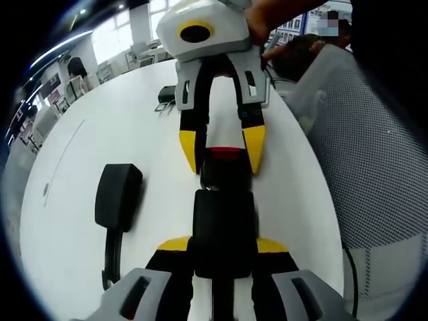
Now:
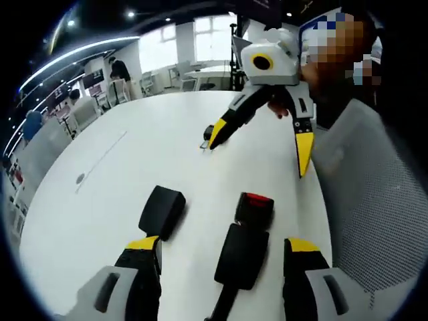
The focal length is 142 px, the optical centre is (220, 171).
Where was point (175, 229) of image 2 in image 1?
[136, 213]
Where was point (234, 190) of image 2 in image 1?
hidden
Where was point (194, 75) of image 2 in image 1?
[151, 52]
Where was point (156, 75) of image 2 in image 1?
[112, 63]
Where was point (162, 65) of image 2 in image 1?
[117, 52]
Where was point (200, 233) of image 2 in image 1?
[165, 211]
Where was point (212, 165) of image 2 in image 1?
[170, 127]
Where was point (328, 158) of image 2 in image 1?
[305, 103]
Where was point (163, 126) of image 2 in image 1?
[117, 104]
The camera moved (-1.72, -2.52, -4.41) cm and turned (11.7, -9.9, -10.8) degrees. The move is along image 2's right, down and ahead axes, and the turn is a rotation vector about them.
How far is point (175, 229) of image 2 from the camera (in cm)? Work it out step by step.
In image 1: (136, 213)
Lens distortion: too large to triangulate
Depth by eye: about 18.6 cm
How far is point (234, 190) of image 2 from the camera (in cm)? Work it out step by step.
In image 1: hidden, so can't triangulate
Depth by eye: about 23.2 cm
